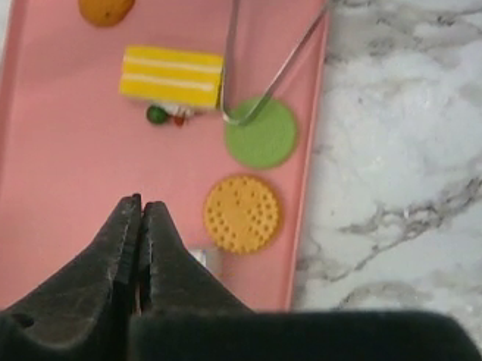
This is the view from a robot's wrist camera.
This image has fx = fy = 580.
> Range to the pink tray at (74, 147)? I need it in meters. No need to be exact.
0.40 meters
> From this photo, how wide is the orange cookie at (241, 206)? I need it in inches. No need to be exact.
2 inches
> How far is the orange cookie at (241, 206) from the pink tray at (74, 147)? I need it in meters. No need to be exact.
0.12 meters
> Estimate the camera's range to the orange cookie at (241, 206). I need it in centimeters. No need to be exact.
35 centimeters
